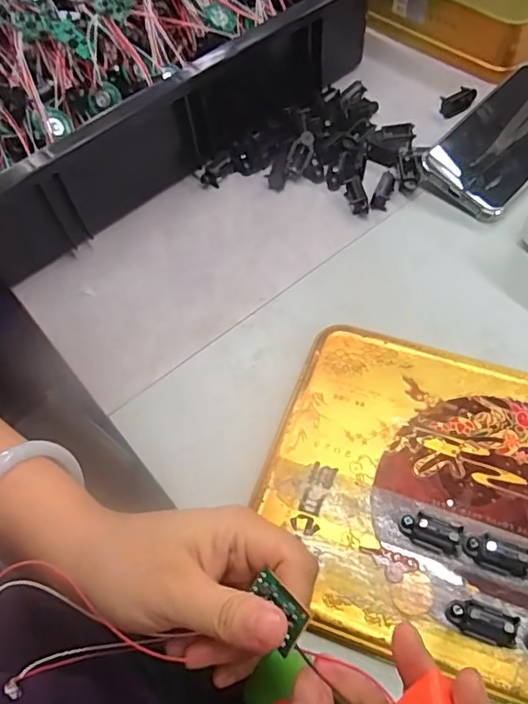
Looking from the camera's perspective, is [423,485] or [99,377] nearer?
[423,485]

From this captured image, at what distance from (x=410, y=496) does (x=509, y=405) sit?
0.298ft

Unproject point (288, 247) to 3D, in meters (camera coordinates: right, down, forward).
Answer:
(0.020, -0.083, 0.453)

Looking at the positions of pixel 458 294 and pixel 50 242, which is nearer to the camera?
pixel 458 294

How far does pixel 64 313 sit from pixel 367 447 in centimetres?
25.4

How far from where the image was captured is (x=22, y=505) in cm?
25.2

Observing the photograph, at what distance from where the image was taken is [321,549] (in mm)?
313

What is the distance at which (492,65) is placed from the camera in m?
0.53

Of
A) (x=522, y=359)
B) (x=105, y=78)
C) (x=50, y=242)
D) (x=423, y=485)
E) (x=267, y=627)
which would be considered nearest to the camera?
(x=267, y=627)

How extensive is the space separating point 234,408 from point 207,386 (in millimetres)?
27

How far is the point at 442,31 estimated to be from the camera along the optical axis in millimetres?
542

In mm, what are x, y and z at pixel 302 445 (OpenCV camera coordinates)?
(25, 60, 350)

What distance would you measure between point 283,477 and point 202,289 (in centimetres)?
17.1

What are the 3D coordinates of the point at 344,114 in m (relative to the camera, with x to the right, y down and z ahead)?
(0.072, -0.208, 0.503)

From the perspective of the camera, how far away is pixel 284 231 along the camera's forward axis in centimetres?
46.3

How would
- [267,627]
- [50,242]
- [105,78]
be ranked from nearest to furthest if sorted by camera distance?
[267,627] → [50,242] → [105,78]

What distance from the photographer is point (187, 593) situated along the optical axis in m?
0.20

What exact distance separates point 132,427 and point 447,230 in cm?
28.7

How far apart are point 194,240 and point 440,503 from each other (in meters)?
0.28

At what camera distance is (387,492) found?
328mm

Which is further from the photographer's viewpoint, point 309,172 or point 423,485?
point 309,172

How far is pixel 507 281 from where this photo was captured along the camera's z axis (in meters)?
0.41

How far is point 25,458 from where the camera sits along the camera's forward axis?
27.8 cm
